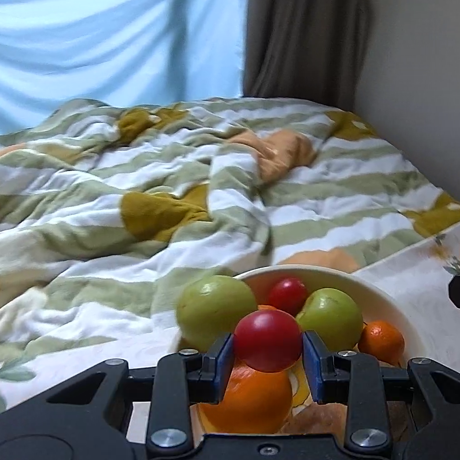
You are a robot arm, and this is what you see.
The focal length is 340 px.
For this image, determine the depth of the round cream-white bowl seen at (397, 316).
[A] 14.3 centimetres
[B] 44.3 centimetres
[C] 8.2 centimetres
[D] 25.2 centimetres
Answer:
[D]
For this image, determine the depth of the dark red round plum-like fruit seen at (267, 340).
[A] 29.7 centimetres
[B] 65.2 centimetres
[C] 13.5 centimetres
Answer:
[C]
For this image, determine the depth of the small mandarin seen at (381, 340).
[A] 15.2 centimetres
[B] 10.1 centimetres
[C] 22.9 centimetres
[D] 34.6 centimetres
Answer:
[C]
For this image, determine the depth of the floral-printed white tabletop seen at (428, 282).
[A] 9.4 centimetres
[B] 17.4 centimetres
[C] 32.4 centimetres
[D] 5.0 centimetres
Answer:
[C]
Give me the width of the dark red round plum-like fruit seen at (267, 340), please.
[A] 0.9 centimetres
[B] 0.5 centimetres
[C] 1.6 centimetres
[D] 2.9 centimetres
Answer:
[D]
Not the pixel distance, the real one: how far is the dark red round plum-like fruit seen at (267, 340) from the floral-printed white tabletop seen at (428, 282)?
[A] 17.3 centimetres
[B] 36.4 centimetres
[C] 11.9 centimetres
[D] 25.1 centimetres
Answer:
[D]
